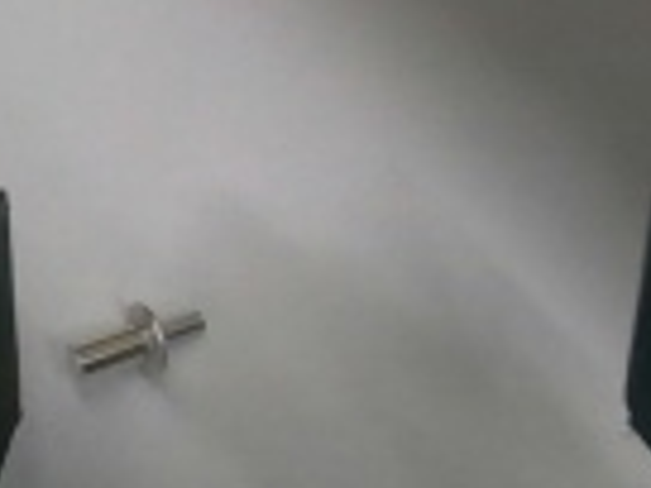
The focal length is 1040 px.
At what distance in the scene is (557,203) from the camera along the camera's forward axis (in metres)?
0.139

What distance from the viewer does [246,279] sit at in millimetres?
132

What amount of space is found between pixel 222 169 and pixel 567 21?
0.051 m

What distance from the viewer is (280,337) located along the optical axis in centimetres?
13.2

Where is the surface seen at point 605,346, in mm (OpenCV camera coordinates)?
(35, 13, 137)

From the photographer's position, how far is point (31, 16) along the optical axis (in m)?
0.133

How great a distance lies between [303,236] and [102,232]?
1.01 inches

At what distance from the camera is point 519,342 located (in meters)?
0.136

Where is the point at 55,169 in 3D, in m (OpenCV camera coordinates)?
(-0.035, -0.010, 0.131)

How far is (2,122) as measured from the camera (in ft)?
0.428

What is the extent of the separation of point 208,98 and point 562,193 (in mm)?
48

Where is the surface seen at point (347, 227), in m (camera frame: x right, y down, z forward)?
(0.002, -0.002, 0.135)

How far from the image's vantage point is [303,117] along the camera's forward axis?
0.136 m

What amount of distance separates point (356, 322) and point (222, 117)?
0.032 m

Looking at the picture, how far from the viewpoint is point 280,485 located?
12.9cm

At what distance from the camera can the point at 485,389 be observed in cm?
13.4

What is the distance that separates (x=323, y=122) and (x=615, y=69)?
4.0 cm

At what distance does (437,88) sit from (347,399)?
0.139 feet
